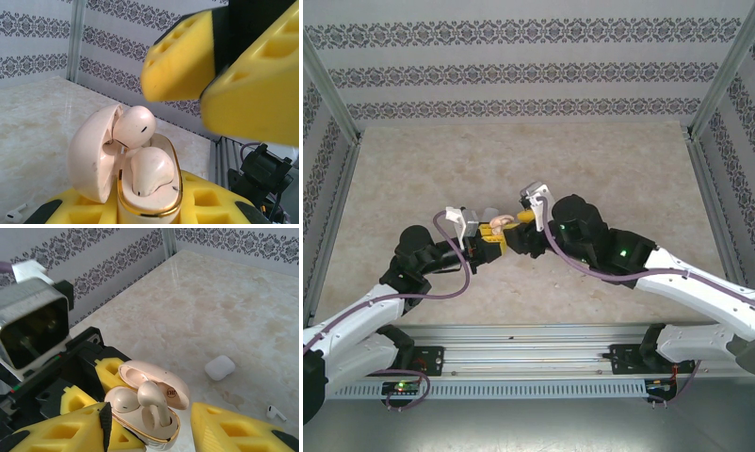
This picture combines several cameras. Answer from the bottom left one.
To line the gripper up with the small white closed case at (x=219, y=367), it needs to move 150 mm right.
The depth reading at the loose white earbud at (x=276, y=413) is 324 mm.
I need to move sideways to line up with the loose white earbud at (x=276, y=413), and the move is 227 mm right.
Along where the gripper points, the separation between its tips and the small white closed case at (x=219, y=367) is 259 mm.
